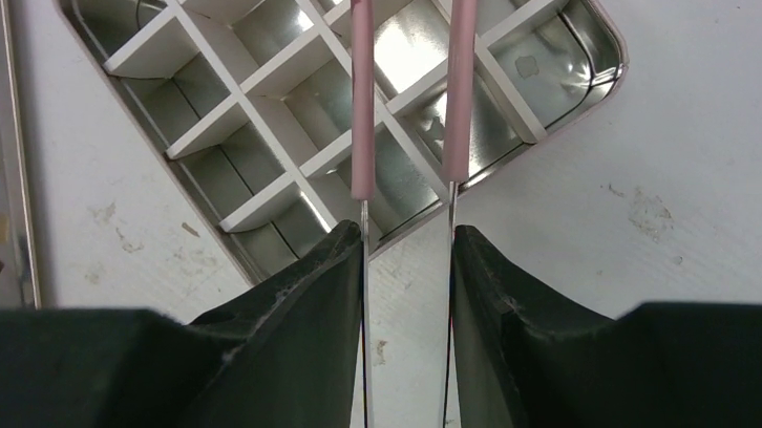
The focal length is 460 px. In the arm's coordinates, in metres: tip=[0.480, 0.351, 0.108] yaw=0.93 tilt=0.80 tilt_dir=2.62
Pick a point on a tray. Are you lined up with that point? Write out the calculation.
Tray: at (207, 5)
Going straight down, the gripper lands at: (430, 197)
Offset right in the image: about -0.096 m
Offset up in the image: about 0.090 m
Image right, in the arm's axes = (cos(yaw), sin(yaw)) = (cos(0.93), sin(0.93)) = (0.598, 0.802)
Image up, in the arm's axes = (-sin(yaw), cos(yaw)) = (-0.802, 0.598)
Move = offset right * image right + offset up * image up = -0.096 * (0.598, 0.802) + 0.090 * (-0.802, 0.598) = (-0.130, -0.023) m
Goal = tip + move = (0.480, 0.351) + (-0.130, -0.023) = (0.350, 0.328) m
Length of the move = sqrt((-0.130)^2 + (-0.023)^2) = 0.132 m
Lined up (within 0.02 m)? 0.132 >= 0.02, so no
